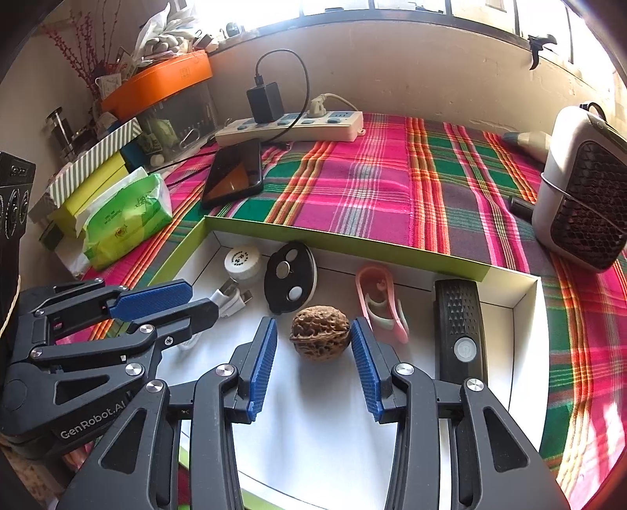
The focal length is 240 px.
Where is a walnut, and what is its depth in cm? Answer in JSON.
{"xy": [319, 332], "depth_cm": 11.5}
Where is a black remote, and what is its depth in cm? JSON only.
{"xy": [461, 326], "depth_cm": 10.3}
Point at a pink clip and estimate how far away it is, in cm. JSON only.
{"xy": [382, 302], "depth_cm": 13.0}
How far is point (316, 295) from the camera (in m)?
0.155
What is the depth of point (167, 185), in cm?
32.6
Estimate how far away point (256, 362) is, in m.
0.083
